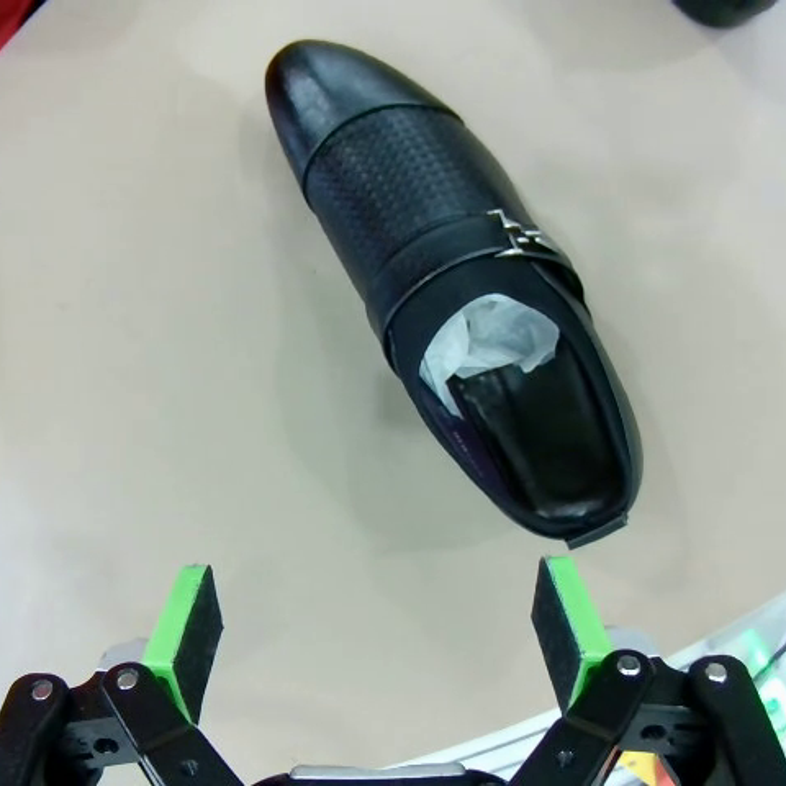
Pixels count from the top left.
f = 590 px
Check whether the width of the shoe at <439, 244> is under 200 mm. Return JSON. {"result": true}
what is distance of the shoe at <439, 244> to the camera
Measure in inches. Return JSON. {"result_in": 8.4}
